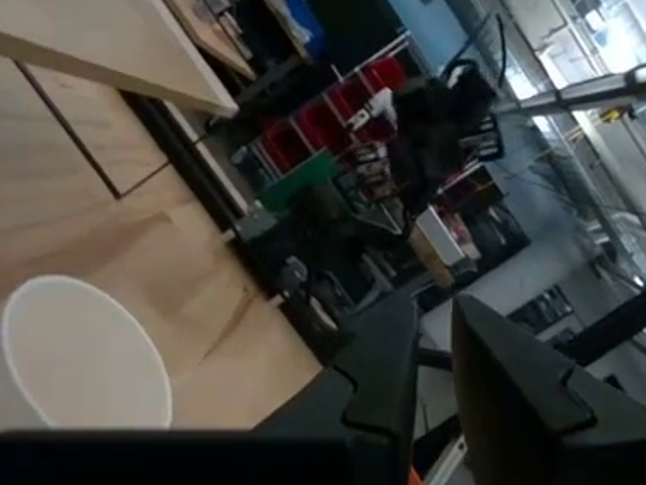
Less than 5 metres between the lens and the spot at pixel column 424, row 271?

yes

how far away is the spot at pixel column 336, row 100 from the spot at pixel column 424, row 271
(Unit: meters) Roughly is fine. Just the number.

1.7

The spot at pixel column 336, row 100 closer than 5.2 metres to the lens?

yes

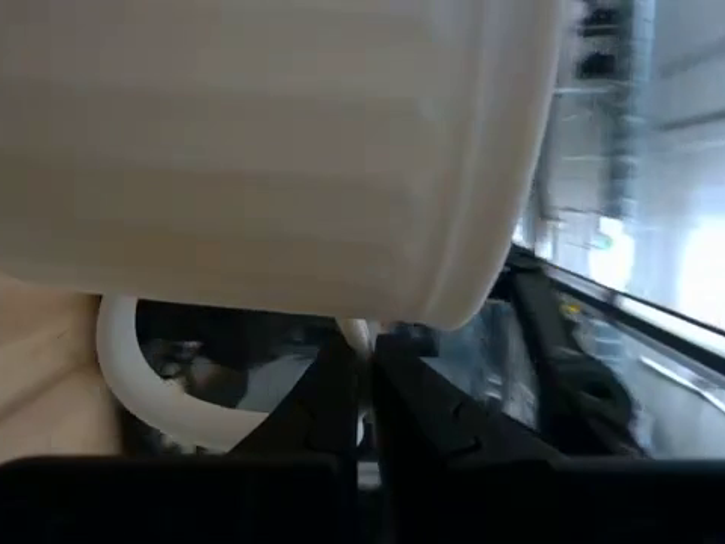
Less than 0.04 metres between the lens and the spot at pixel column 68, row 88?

no

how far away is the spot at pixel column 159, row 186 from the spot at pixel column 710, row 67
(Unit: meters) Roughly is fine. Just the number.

3.9

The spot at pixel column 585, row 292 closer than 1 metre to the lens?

no

